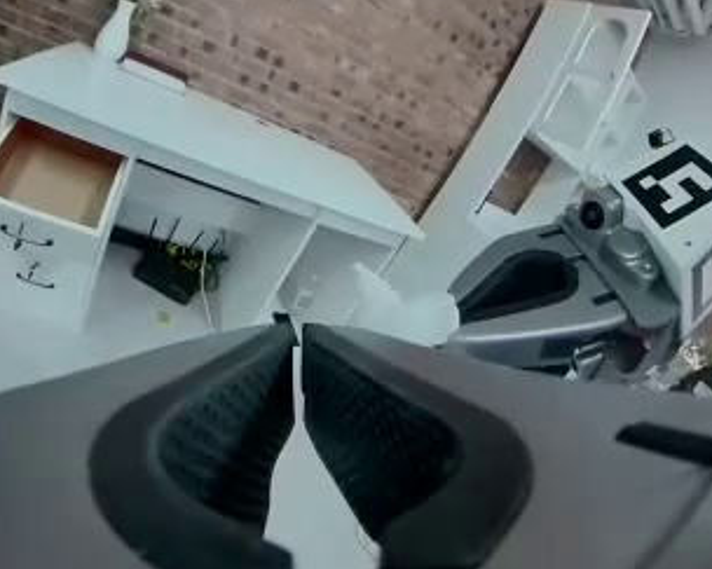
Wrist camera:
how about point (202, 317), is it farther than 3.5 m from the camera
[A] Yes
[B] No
B
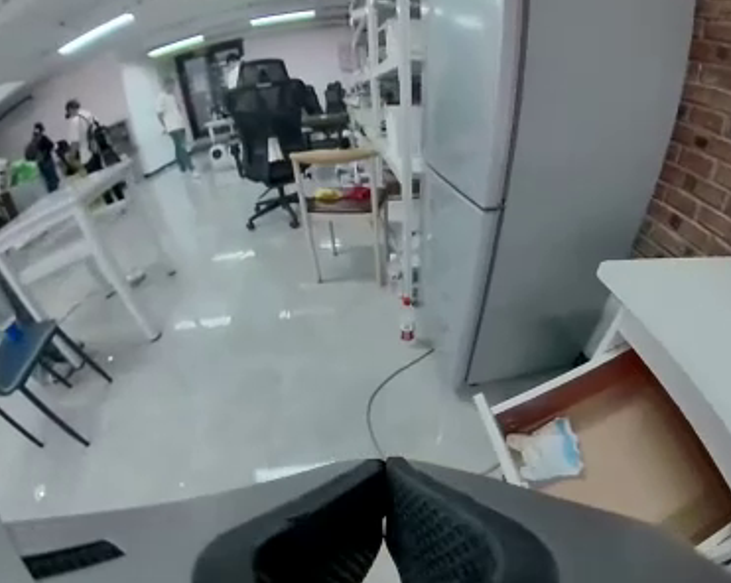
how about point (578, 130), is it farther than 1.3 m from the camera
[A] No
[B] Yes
A
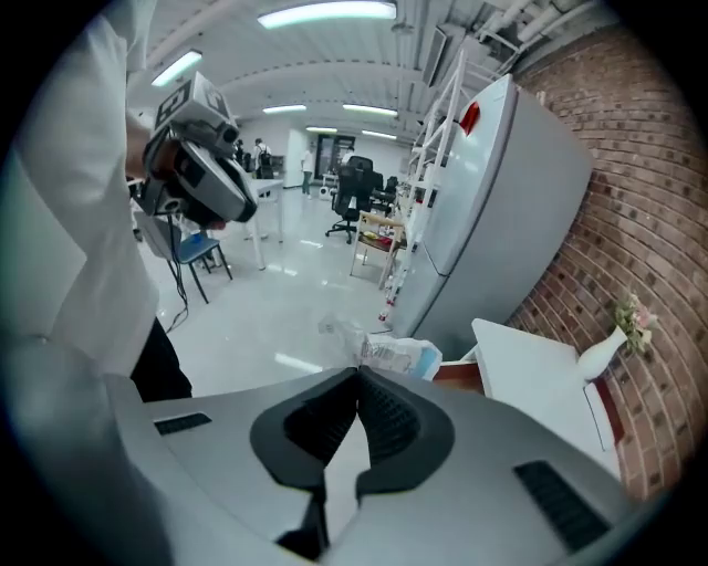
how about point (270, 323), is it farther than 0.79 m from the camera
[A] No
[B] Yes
B
